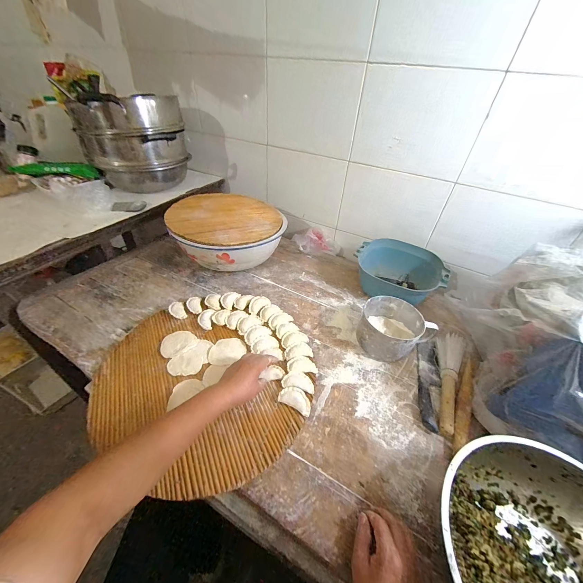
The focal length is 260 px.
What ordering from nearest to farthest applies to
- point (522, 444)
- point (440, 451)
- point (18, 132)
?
point (522, 444) → point (440, 451) → point (18, 132)

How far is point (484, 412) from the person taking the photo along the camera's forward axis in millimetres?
500

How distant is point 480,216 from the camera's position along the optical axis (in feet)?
2.540

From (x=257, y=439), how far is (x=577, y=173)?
0.957 meters

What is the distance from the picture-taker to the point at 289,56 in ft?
2.554

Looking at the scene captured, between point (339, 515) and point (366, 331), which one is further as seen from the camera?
point (366, 331)

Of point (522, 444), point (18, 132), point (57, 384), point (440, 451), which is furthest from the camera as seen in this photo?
point (57, 384)

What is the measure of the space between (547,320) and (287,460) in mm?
511

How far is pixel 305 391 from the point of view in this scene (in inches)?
20.65

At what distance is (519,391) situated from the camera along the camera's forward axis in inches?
17.74

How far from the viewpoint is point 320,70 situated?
30.26 inches

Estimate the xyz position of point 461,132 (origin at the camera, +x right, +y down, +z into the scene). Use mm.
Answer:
(454, -426, 688)

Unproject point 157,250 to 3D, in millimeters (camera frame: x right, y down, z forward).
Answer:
(-457, -139, 875)

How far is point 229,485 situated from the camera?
16.01 inches

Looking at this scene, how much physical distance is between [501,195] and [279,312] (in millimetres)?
706

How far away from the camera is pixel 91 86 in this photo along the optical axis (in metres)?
1.100

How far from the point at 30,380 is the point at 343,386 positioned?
4.121ft

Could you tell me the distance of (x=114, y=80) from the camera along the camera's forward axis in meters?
1.169

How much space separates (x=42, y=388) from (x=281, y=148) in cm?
136.6

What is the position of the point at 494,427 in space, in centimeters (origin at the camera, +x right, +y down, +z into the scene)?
(37.8, 25.3, 47.8)

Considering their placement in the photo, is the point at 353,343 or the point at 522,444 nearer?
the point at 522,444

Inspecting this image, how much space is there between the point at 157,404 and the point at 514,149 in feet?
3.369
